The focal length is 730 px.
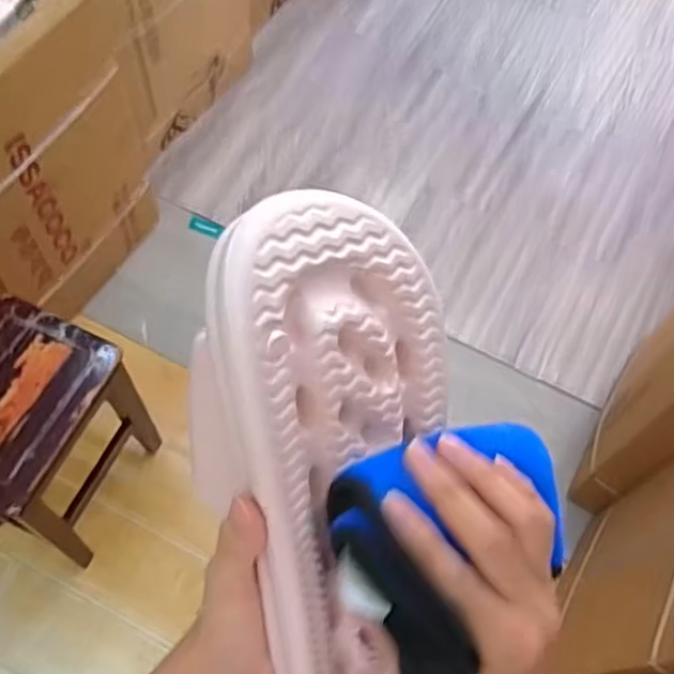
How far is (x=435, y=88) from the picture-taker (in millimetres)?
2395

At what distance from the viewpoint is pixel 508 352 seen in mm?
1968

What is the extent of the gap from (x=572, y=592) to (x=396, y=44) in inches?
68.79

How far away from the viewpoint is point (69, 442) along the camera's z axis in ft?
4.248

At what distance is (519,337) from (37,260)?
1.212 metres

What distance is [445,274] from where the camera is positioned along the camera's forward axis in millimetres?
2054

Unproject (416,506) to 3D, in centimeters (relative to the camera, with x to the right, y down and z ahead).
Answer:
(3.4, 7.4, 30.6)

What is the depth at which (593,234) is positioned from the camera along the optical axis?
216.2 centimetres

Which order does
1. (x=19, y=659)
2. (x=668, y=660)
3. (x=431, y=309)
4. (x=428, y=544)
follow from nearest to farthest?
(x=428, y=544), (x=431, y=309), (x=668, y=660), (x=19, y=659)

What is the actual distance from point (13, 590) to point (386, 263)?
158.1cm

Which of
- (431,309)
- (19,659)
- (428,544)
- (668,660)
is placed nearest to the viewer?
(428,544)

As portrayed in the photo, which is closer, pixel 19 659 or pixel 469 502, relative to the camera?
pixel 469 502

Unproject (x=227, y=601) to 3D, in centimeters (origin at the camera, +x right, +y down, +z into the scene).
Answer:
(-5.2, 12.6, 32.9)

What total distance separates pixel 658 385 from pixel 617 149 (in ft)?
3.633

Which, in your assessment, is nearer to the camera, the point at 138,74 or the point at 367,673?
the point at 367,673

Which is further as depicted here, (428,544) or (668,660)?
(668,660)

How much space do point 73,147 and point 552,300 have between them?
4.127 feet

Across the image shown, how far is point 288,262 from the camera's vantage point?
11.12 inches

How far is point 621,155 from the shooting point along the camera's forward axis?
2.313 metres

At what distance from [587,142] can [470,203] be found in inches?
17.08

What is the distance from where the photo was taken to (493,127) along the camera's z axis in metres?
2.333

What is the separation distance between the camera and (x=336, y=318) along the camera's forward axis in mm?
295

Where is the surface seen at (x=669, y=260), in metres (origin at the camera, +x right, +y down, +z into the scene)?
(0.927, -0.195, 2.138)
